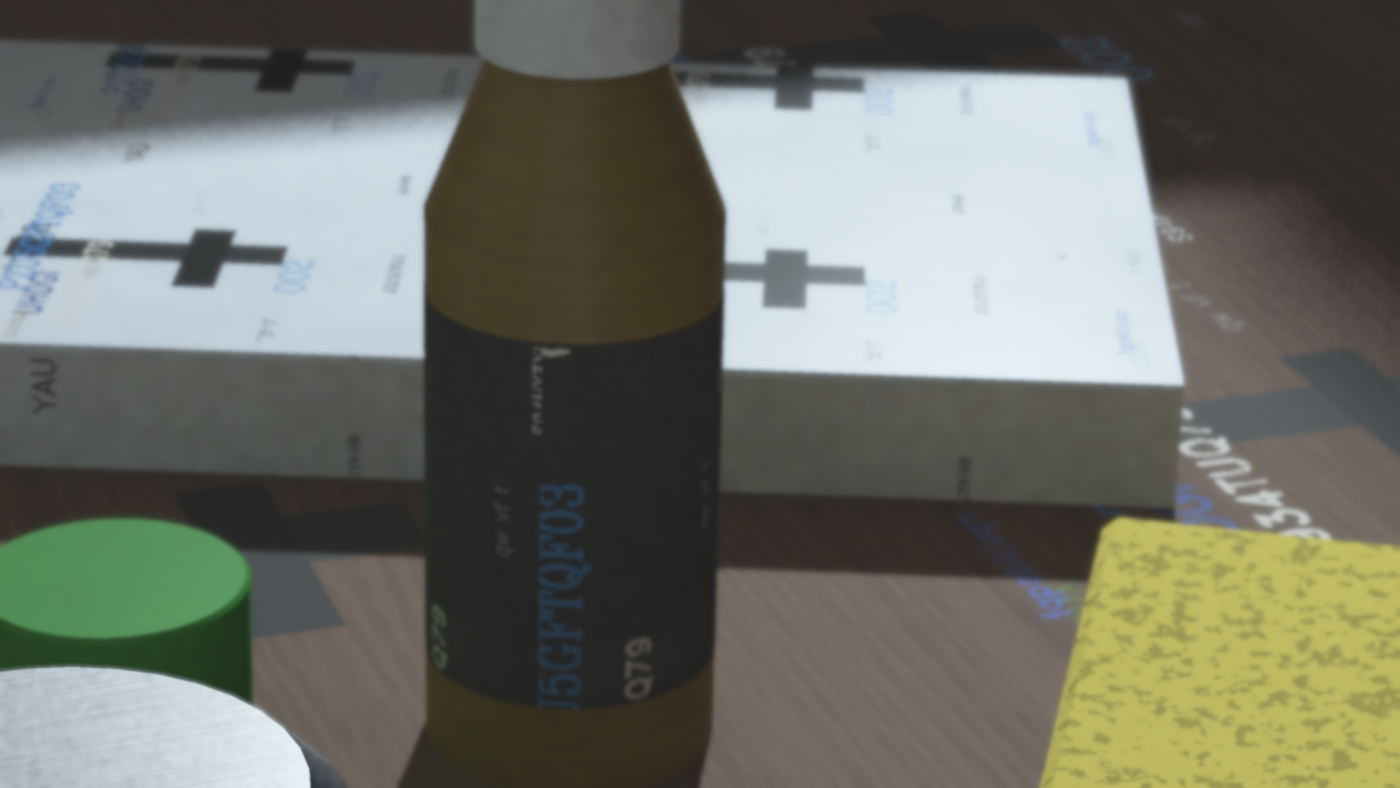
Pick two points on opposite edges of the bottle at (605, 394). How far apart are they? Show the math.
Physical span ~ 4.5 cm
Opposite edges: (423, 394), (722, 394)
Apparent span = 722 - 423 = 299 px
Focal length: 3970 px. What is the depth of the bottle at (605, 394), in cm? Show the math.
Depth = focal length * physical span / apparent span = 3970 * 4.5 / 299 = 59.7 cm
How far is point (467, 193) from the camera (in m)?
0.579
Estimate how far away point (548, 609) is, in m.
0.596
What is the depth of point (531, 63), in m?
0.571
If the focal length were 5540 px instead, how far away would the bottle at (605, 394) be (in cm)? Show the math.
Depth = focal length * physical span / apparent span = 5540 * 4.5 / 299 = 83.4 cm
